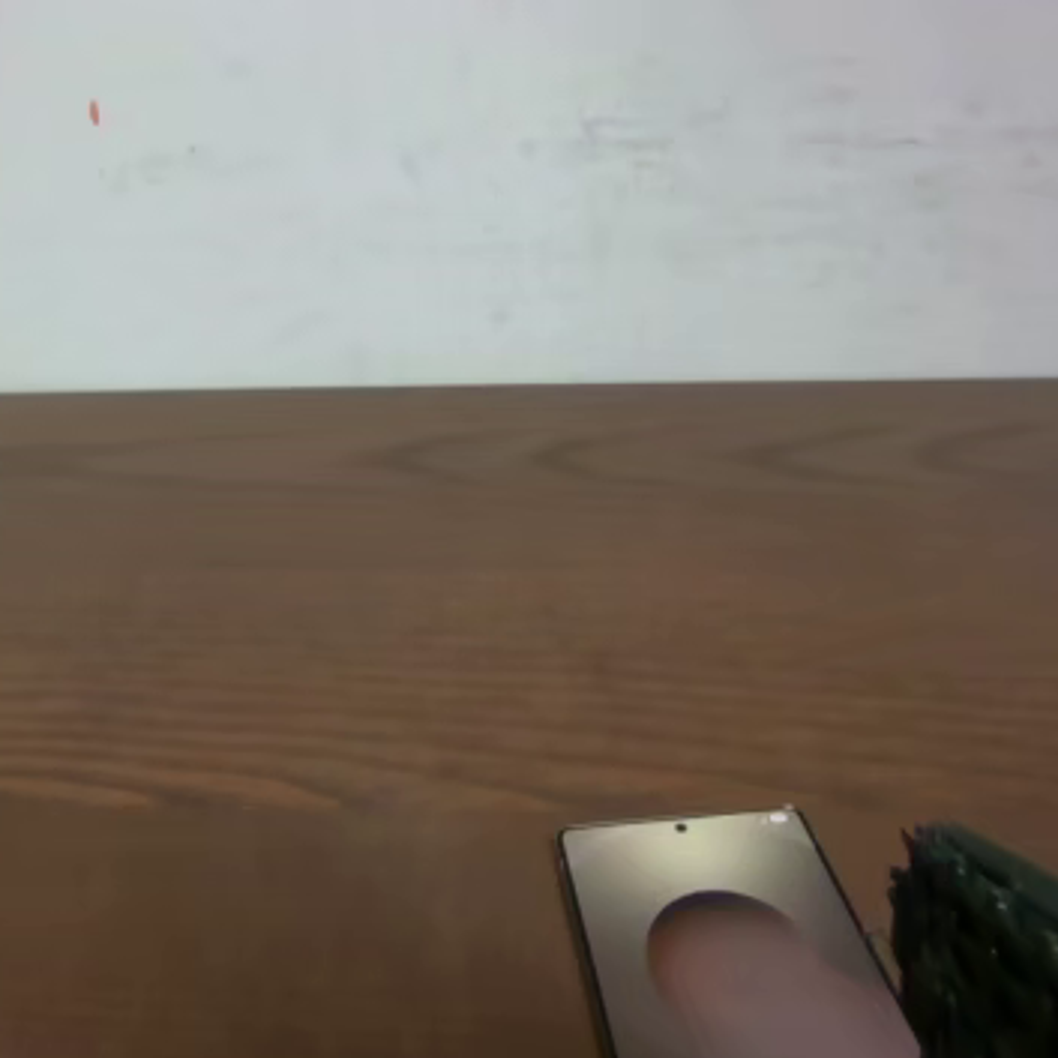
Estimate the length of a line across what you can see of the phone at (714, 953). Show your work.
Actual size ~ 7.9 cm
Edge pixels: (587, 965), (864, 941)
Size in pixels = sqrt((864 - 587)**2 + (965 - 941)**2) = 278 px
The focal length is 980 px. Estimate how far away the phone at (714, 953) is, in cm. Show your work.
Distance from the camera = focal length * actual size / size in pixels = 980 * 7.9 / 278 = 27.8 cm
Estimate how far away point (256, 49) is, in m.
0.521
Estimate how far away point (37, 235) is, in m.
0.579
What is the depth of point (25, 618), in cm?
42.0
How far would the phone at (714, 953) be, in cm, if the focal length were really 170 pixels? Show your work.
Distance from the camera = focal length * actual size / size in pixels = 170 * 7.9 / 278 = 4.8 cm
